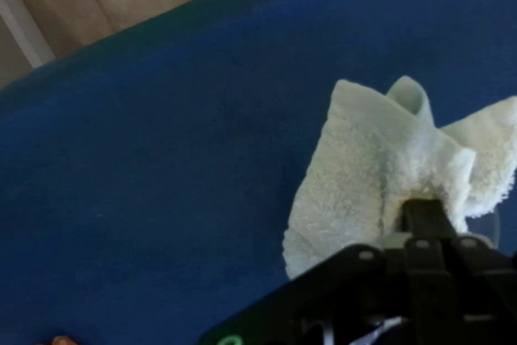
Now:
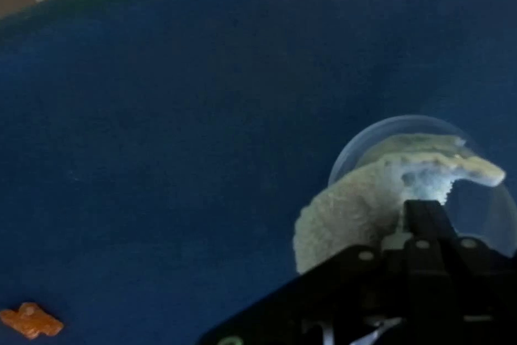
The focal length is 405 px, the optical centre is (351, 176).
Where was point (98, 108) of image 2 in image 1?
[116, 149]
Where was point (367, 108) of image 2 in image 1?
hidden
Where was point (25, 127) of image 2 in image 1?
[49, 173]
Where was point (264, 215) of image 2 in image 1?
[275, 232]
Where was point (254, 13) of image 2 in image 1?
[251, 53]
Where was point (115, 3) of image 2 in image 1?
[126, 54]
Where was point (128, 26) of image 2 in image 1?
[139, 74]
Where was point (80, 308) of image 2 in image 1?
[110, 336]
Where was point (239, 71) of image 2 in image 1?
[242, 105]
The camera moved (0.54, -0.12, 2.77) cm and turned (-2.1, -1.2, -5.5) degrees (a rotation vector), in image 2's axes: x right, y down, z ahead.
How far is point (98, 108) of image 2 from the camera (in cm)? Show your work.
Match in image 1: (116, 149)
Lens distortion: small
Corrected for the turn = (116, 149) rotated by (2.1, 1.2, 5.5) degrees = (131, 113)
Shift in x = 131 - 98 = 33 px
Pixels from centre = 131 - 351 = -220 px
Depth = (focal length * move right - pixels from centre * move ahead) / shift = (405 * 0.54 - (-220) * 2.77) / 33 = (218.7 - (-609.4)) / 33 = 828.1 / 33 = 25.1 cm
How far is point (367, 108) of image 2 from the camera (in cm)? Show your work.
Match in image 1: hidden, so can't triangulate
Estimated depth: about 24.8 cm
